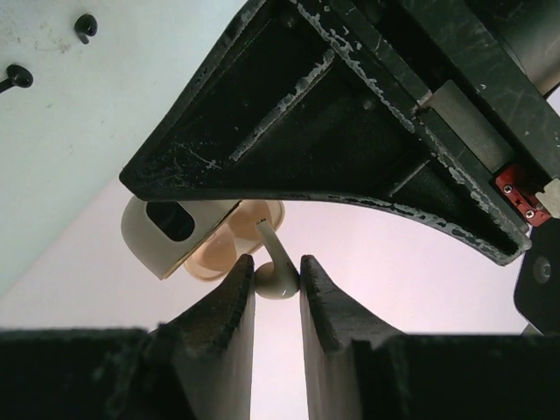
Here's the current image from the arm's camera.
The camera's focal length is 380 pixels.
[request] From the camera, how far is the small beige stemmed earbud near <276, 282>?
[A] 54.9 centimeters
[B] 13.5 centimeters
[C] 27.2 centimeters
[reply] B
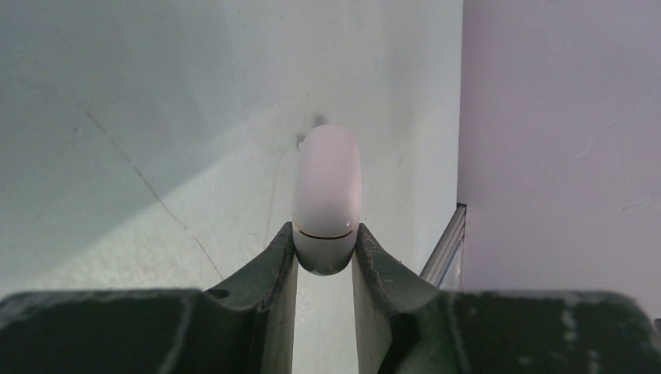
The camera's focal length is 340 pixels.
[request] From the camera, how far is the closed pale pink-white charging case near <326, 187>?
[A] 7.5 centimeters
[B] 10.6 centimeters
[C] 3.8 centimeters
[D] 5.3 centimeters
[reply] B
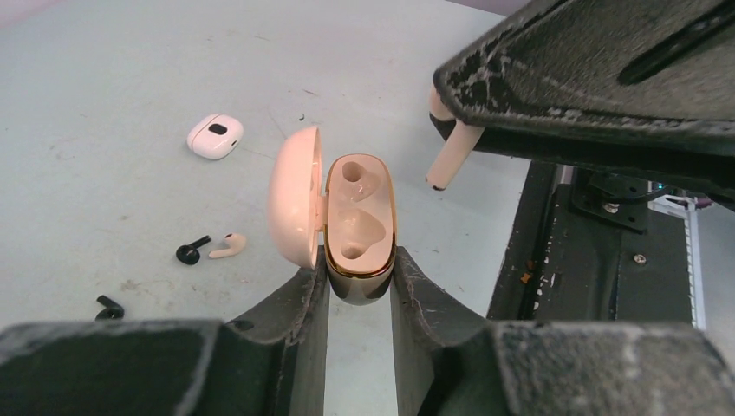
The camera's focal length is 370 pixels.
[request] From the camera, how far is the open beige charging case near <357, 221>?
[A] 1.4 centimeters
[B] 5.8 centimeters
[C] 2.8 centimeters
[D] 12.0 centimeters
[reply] D
